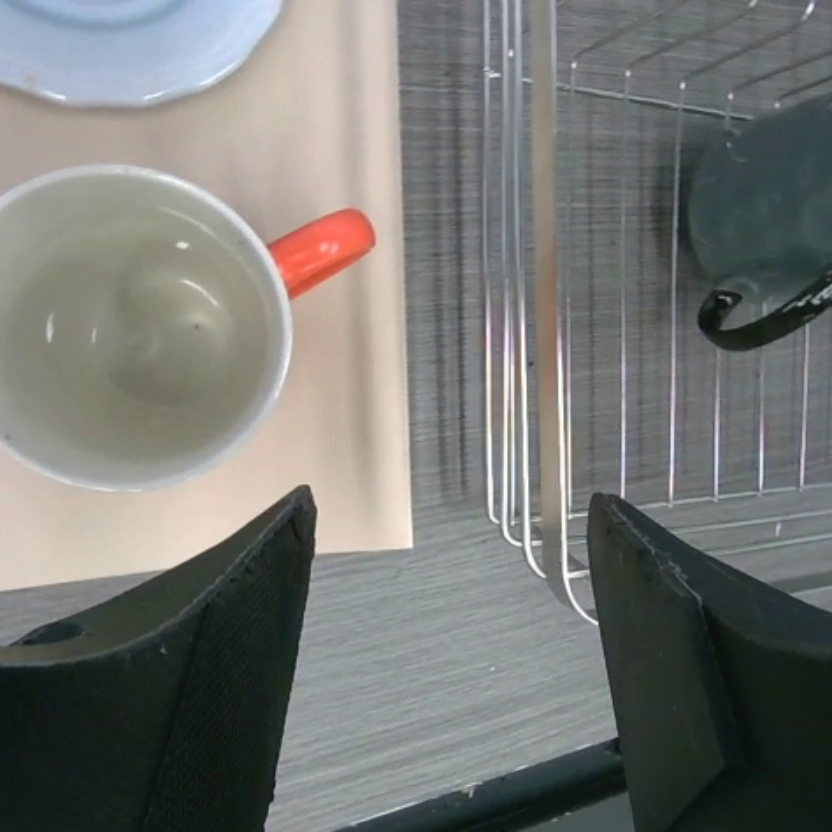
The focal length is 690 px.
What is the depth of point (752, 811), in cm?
7.4
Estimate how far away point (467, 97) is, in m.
0.31
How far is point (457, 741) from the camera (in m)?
0.33
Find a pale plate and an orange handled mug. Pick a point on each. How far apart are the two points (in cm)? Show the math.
Pale plate: pixel (106, 27), depth ≈ 24.1 cm
Orange handled mug: pixel (113, 323), depth ≈ 25.7 cm
Gap across the image ≈ 10.3 cm
Depth gap = 25.7 − 24.1 = 1.6 cm
Distance = √(gap across the image² + depth gap²) = √(10.3² + 1.6²) = 10.4 cm
